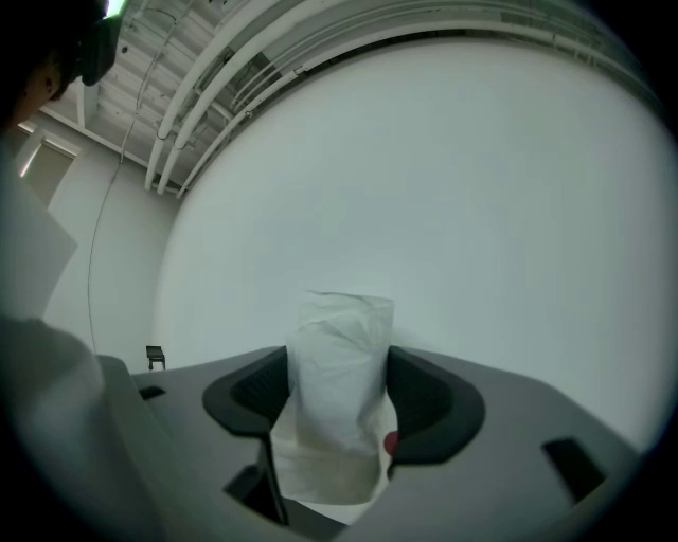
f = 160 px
[INFO] pixel (234, 253) compared to the roll at (337, 392), nearer: The roll at (337, 392).
[INFO] pixel (378, 177) compared to pixel (415, 342), nearer: Pixel (415, 342).
[INFO] pixel (459, 208) compared to pixel (228, 229), nearer: Pixel (459, 208).
[INFO] pixel (464, 249) compared to pixel (332, 163), nearer: Pixel (464, 249).
